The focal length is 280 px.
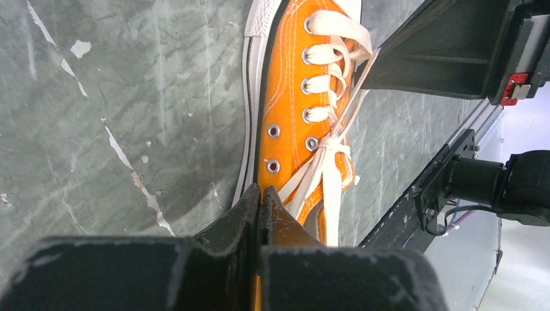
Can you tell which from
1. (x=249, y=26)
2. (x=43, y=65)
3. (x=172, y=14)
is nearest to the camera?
(x=43, y=65)

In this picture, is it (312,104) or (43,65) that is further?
(312,104)

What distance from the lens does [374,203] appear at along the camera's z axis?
313mm

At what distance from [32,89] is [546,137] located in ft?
2.579

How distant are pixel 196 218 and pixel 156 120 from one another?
66 mm

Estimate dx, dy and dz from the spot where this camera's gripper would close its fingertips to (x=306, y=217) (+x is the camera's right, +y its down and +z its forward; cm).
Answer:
(2.4, 1.6, 0.5)

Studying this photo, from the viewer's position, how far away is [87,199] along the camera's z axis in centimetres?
13.9

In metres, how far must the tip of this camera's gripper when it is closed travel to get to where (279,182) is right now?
0.012

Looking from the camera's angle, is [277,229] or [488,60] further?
[488,60]

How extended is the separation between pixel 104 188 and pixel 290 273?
0.467ft

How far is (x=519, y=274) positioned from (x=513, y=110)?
702mm

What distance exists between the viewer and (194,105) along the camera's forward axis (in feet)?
0.546

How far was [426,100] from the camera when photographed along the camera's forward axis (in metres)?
0.358

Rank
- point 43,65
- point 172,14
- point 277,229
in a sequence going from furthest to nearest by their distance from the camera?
point 172,14 → point 43,65 → point 277,229

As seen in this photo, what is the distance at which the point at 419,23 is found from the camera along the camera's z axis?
0.530 feet

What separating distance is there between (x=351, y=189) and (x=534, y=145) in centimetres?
55.6

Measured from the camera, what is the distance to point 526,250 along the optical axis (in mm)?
879

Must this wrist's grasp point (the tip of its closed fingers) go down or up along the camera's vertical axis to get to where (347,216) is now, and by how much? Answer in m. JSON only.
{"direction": "down", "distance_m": 0.043}

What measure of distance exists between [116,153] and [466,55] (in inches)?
7.98

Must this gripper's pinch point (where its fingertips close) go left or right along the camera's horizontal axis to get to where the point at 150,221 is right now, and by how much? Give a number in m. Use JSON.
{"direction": "left", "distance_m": 0.065}

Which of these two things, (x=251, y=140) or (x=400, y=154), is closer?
(x=251, y=140)

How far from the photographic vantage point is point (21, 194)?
0.402ft

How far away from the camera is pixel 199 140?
17.2 cm

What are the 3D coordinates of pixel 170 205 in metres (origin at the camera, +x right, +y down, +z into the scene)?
(-0.061, 0.029, 0.166)

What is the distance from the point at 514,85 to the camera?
0.149 metres

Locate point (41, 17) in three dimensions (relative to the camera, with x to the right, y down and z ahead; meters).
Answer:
(-0.099, -0.060, 0.119)

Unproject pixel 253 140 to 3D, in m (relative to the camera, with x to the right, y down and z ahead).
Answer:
(-0.013, -0.010, 0.179)
